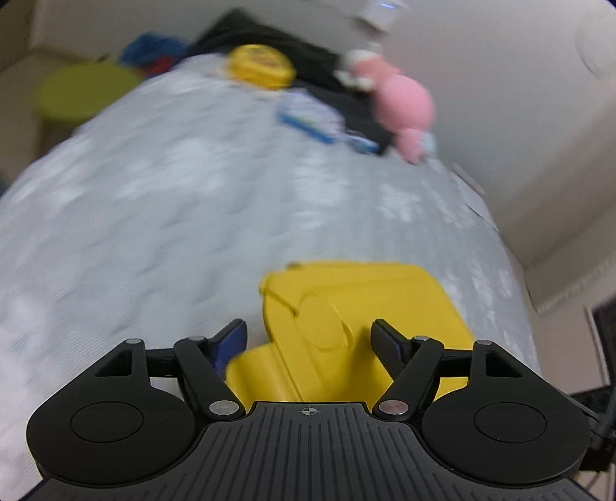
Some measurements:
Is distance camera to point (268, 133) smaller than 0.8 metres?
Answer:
yes
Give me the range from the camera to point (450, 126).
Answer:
1.126 metres
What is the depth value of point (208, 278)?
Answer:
0.322 metres
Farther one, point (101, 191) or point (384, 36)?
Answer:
point (384, 36)
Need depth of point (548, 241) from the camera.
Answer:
1.437 metres
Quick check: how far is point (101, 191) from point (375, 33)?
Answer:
1.144 metres
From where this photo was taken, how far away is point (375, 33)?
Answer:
0.891 metres
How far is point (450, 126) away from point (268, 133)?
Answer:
1.000 metres
